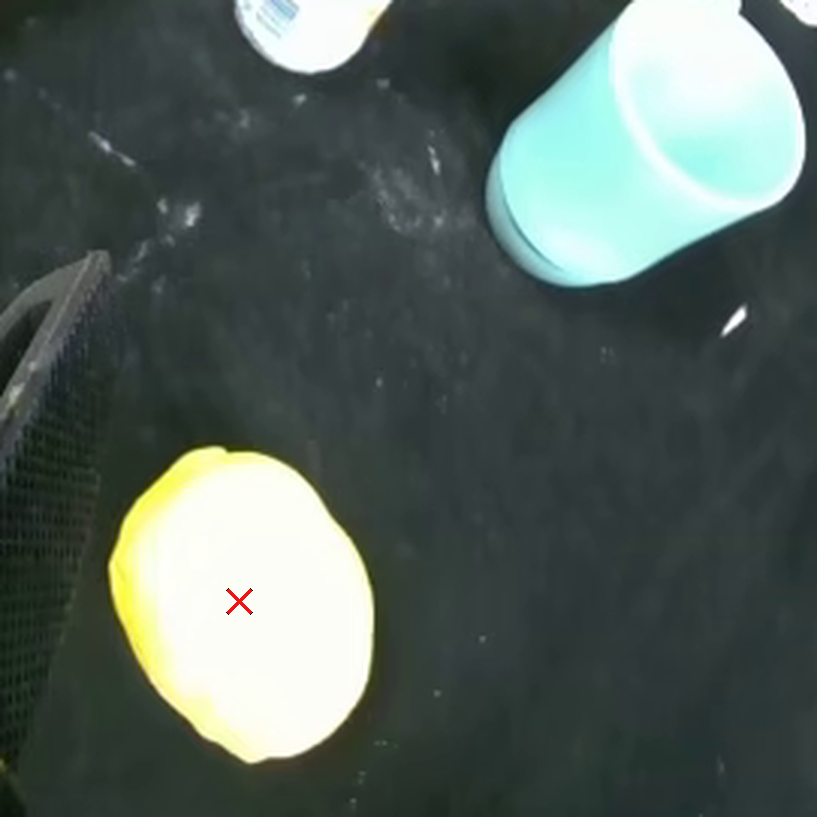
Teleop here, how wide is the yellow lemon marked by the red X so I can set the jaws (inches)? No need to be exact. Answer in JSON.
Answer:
{"value_in": 2}
